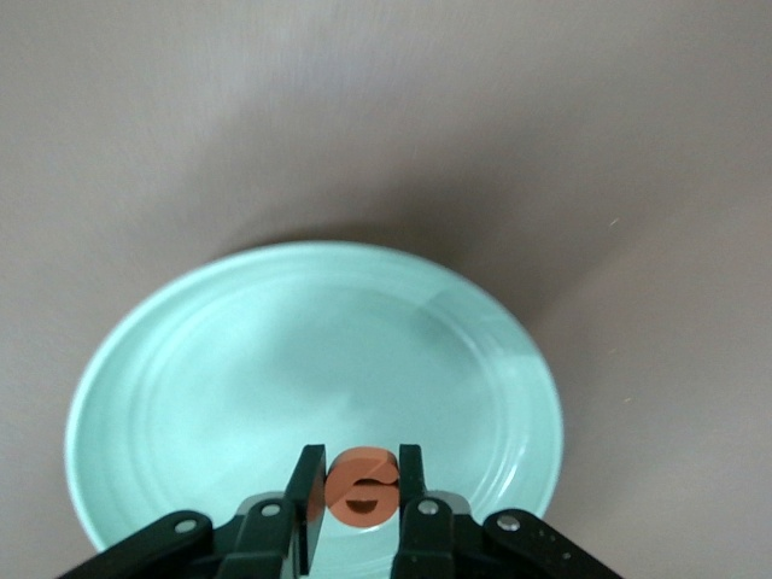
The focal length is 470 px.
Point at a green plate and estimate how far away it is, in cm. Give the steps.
Pixel: (280, 349)
Endpoints: (73, 405), (547, 369)
Size in the image = sqrt((547 - 73)**2 + (405 - 369)**2) = 475 px
Actual size ~ 17.5 cm
Depth = focal length * actual size / size in the image = 470 * 17.5 / 475 = 17.3 cm
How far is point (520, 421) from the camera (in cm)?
19.6
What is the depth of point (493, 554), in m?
0.105
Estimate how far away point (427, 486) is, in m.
0.213
